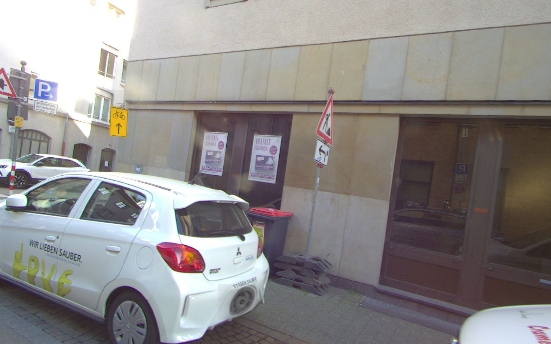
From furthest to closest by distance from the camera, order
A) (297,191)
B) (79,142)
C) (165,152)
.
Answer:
(79,142) → (165,152) → (297,191)

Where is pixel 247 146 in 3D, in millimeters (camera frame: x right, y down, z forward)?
(-542, -482, 6316)

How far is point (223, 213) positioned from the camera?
11.3 ft

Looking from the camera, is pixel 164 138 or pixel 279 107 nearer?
pixel 279 107

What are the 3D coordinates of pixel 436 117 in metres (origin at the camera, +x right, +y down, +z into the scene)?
(2.34, -0.77, 4.71)

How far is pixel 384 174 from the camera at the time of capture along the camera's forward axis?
4.94m

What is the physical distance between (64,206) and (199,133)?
3.69 meters

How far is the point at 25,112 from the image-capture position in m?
16.5

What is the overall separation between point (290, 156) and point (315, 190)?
760mm

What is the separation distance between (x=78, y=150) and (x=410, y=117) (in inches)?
786

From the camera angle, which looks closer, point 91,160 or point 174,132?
point 174,132

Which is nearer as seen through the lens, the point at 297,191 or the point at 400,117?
the point at 400,117

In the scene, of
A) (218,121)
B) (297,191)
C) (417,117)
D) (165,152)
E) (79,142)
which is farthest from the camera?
(79,142)

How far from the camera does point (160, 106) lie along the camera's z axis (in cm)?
751

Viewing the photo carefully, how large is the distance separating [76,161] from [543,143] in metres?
17.7

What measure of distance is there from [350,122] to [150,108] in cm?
482

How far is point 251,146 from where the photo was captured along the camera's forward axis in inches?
248

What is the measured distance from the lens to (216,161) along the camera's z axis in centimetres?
677

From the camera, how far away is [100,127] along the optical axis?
20.1 meters

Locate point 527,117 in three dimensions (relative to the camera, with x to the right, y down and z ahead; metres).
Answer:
(3.22, -0.68, 4.10)

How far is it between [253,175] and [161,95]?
3085mm

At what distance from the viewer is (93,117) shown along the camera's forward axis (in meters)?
19.9

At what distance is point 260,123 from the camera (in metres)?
6.39
